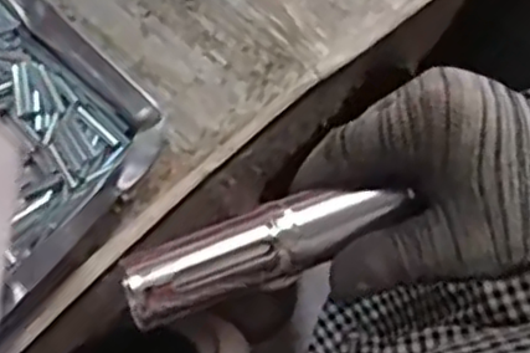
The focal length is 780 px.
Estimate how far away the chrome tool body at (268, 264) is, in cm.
30.1
